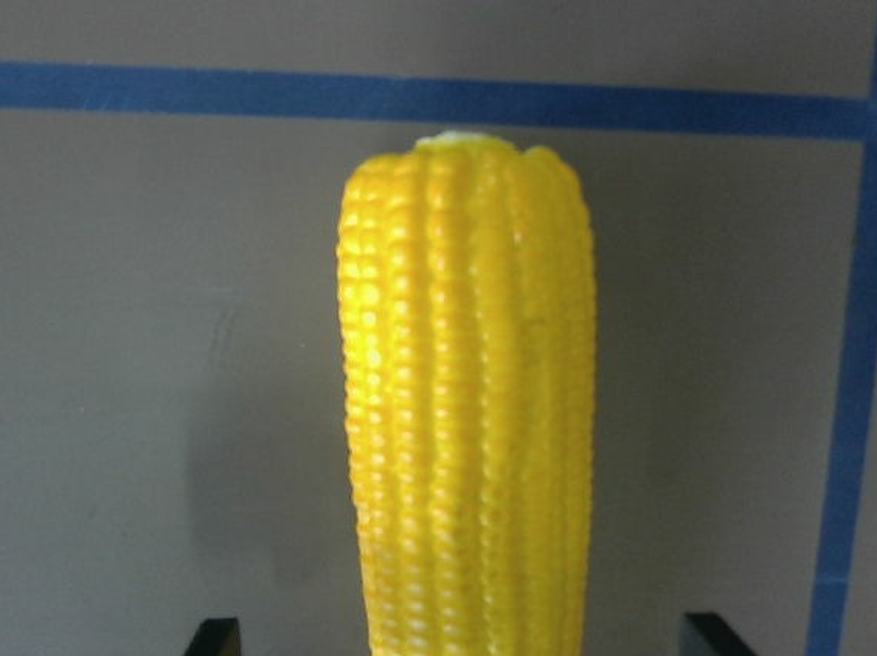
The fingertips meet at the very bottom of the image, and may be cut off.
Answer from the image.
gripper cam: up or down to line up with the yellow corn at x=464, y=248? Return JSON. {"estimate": "up"}
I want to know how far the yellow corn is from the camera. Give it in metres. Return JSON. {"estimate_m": 0.123}
